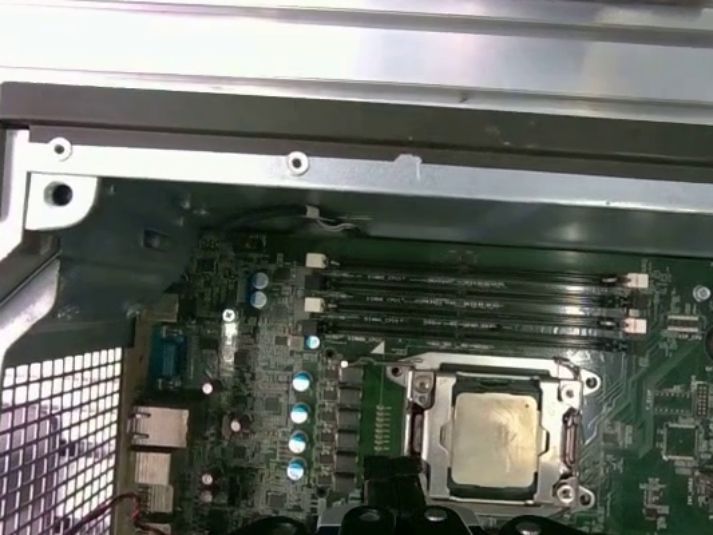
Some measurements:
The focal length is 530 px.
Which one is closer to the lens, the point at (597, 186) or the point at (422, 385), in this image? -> The point at (597, 186).
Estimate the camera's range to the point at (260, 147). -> Roughly 0.11 m.
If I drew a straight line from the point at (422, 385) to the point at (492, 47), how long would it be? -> Roughly 0.19 m.
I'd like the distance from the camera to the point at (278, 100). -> Roughly 0.11 m.
